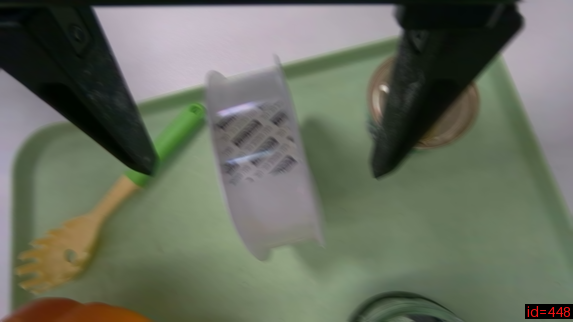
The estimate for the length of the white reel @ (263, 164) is 8 cm.
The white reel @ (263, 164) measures 4 cm across.
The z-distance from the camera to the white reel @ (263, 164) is 12 cm.
